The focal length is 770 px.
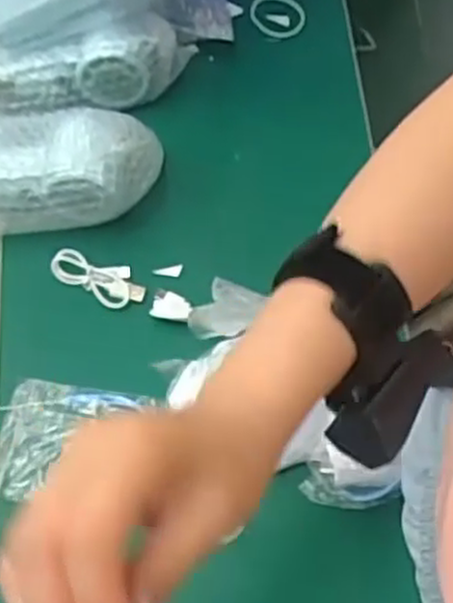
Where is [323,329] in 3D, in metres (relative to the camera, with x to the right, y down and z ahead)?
(0.039, 0.012, 0.310)

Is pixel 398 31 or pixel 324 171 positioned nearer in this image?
pixel 324 171

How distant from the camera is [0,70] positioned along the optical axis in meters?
0.633

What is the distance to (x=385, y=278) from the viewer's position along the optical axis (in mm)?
323

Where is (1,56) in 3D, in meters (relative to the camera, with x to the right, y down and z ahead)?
(-0.176, -0.190, 0.628)

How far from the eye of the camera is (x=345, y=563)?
0.500 m

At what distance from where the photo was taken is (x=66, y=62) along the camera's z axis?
2.040ft

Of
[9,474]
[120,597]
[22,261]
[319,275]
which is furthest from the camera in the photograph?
[22,261]

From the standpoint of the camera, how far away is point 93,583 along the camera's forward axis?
0.675ft

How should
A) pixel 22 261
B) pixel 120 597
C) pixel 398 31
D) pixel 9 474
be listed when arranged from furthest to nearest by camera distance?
1. pixel 398 31
2. pixel 22 261
3. pixel 9 474
4. pixel 120 597

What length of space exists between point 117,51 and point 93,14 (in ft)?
0.105

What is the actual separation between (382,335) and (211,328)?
0.701ft

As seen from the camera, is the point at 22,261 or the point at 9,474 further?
the point at 22,261

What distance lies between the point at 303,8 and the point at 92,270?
0.308 metres

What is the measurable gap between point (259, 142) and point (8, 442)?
316 millimetres

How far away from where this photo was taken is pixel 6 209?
575 millimetres

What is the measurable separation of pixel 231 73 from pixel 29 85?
0.541ft

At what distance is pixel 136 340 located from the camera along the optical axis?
25.81 inches

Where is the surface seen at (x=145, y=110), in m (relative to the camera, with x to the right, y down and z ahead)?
(-0.066, -0.154, 0.647)

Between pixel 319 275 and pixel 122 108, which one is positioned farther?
pixel 122 108

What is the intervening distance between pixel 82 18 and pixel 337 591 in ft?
1.504

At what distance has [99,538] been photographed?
0.210 meters

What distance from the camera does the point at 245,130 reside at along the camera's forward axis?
0.649 m
